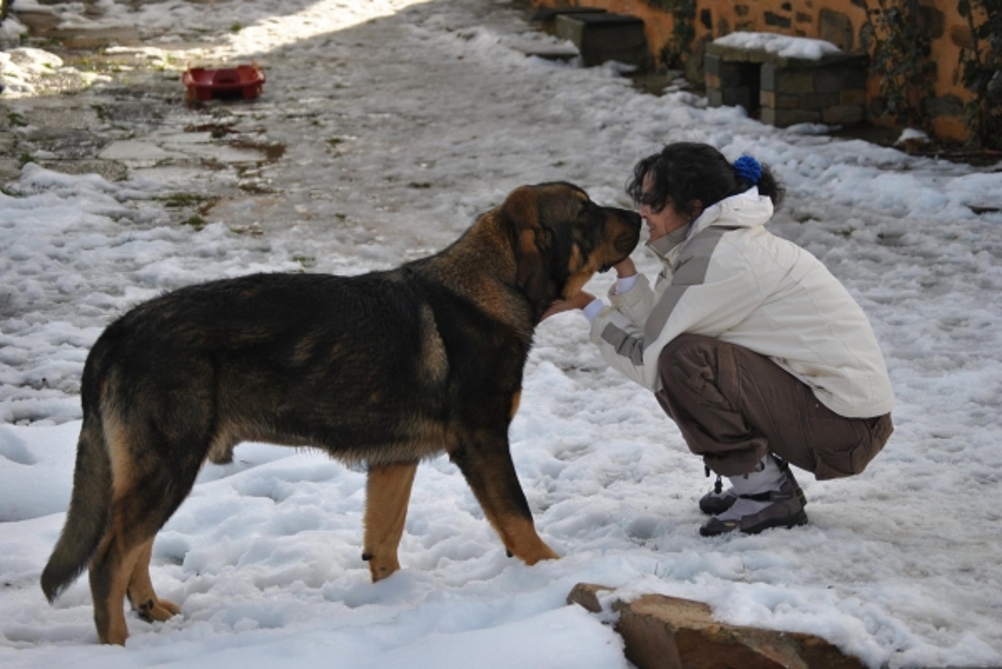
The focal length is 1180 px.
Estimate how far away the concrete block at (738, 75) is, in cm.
1114.8
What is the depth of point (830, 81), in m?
10.29
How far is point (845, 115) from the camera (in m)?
10.38
